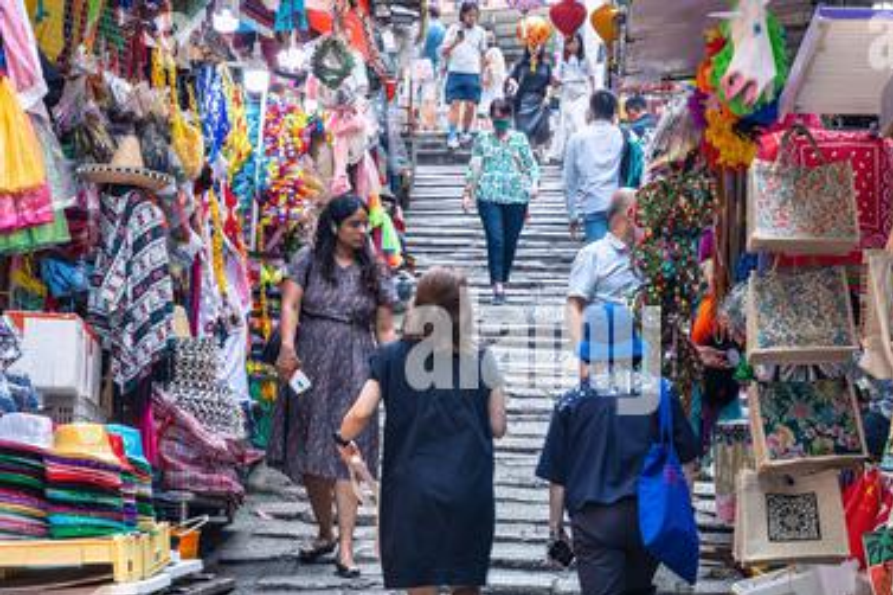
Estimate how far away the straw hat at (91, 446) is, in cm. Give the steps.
Edges: (51, 446), (123, 460)
Real size ≈ 30.3 cm
Size in the image = sqrt((123 - 51)^2 + (460 - 446)^2) = 73 px
Focal length ≈ 1900 px
Distance = focal length * real size / size in the image = 1900 * 30.3 / 73 = 788.6 cm
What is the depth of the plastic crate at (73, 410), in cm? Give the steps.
Edges: (42, 408), (101, 408)
Real size ≈ 27.6 cm
Size in the image = 101 - 42 = 59 px
Distance = focal length * real size / size in the image = 1900 * 27.6 / 59 = 888.8 cm
